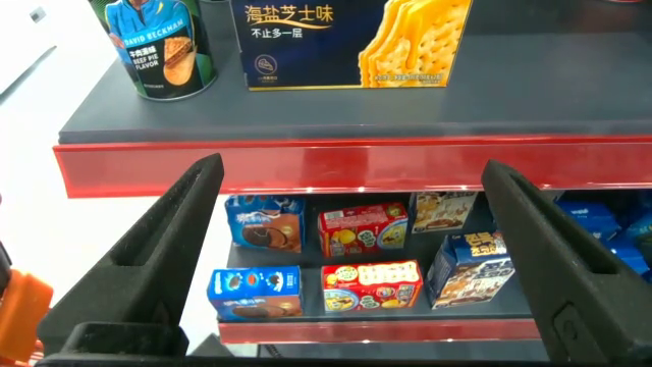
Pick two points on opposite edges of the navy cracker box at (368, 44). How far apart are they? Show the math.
Physical size ~ 17.3 cm
Endpoints: (239, 44), (457, 44)
Apparent size = 457 - 239 = 218 px
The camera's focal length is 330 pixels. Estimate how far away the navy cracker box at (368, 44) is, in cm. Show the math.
Depth = focal length * physical size / apparent size = 330 * 17.3 / 218 = 26.2 cm
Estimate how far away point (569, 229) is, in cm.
9.1
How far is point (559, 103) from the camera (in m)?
0.28
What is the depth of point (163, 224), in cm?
9.3
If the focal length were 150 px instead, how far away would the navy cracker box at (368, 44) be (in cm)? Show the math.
Depth = focal length * physical size / apparent size = 150 * 17.3 / 218 = 11.9 cm
